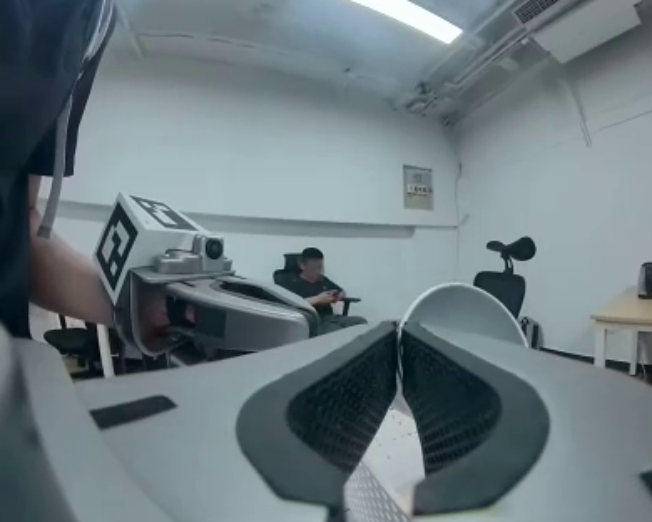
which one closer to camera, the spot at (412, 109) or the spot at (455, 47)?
spot at (455, 47)

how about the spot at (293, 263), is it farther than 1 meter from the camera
Yep

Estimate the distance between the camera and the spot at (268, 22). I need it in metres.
1.93

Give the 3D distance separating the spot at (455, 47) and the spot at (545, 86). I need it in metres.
1.12

